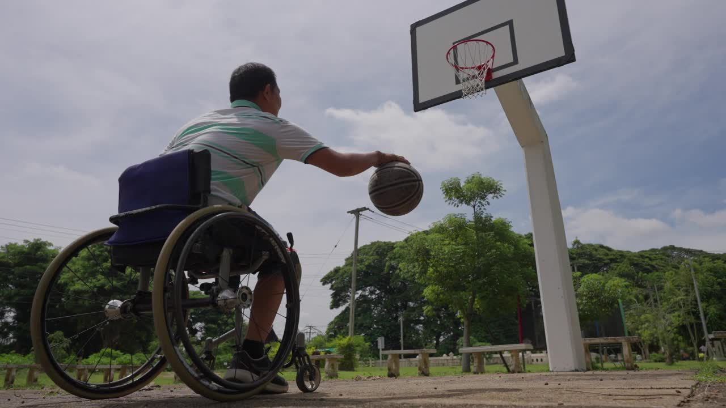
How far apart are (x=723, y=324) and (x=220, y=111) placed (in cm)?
4025

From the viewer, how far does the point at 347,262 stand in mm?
44719

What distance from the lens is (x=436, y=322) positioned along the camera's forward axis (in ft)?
131

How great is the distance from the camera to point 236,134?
2.35 meters

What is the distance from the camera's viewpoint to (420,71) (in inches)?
307

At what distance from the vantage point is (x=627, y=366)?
8.23 meters

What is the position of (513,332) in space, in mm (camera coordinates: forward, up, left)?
(36312, -9944, -11612)

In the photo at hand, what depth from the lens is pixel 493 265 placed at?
672 inches

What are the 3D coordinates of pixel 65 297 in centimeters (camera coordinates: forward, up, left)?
(329, -66, 208)

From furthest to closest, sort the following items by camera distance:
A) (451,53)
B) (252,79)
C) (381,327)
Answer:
(381,327) → (451,53) → (252,79)

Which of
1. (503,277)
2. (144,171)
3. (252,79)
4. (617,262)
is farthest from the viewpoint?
(617,262)

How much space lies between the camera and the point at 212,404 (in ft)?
5.82

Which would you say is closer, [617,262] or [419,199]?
[419,199]

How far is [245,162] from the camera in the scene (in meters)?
2.35

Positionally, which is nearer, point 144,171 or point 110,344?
point 144,171

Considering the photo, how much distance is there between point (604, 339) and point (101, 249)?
7985 mm

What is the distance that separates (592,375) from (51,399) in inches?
169

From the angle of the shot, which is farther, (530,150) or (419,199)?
(530,150)

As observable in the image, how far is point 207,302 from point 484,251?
1609 cm

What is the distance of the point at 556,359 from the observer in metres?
6.77

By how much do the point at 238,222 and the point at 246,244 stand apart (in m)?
0.11

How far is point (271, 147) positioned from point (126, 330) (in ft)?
8.39

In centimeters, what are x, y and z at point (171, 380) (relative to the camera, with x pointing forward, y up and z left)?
(1001, -377, 410)
